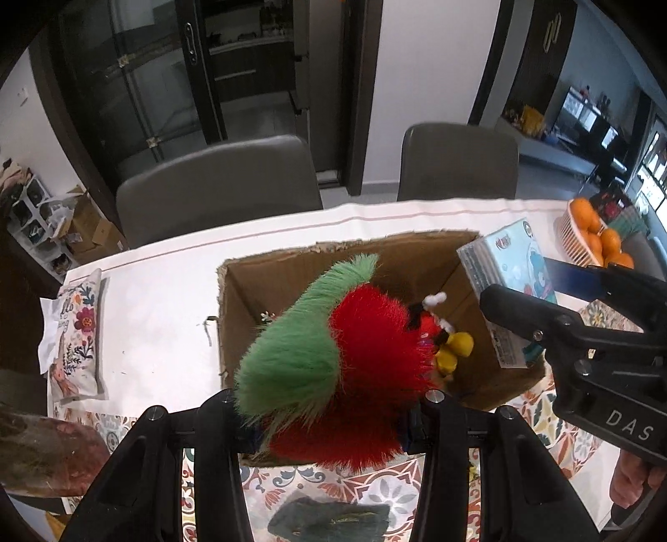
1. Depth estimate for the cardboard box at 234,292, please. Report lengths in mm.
Close to 198 millimetres.
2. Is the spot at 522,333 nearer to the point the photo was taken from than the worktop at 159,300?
Yes.
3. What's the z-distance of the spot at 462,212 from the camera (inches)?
Around 17.0 inches.
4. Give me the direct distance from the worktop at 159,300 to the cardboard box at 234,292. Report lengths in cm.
Approximately 23.0 centimetres.
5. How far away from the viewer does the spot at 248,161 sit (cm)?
Estimated at 36.1 centimetres.
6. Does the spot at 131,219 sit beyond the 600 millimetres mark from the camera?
No.
